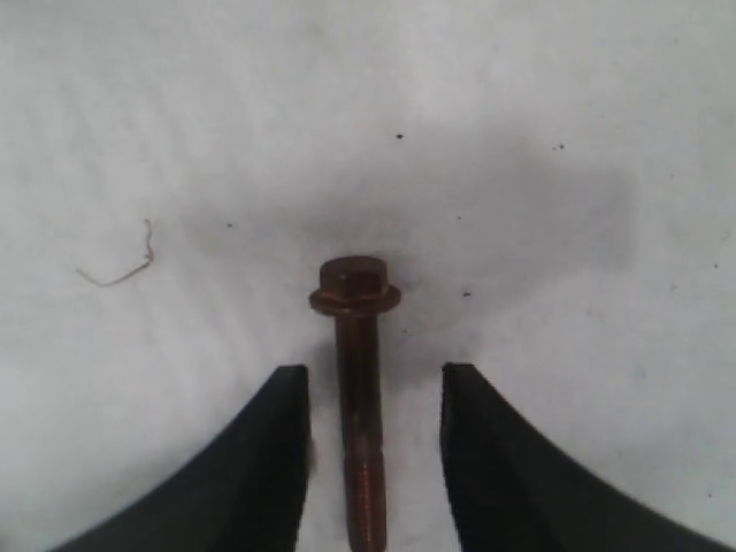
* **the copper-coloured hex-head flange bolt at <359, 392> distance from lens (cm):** 13.8
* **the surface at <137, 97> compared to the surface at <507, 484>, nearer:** surface at <507, 484>
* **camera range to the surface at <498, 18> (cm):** 14.0
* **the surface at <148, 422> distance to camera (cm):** 13.7
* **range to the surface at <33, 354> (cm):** 13.0
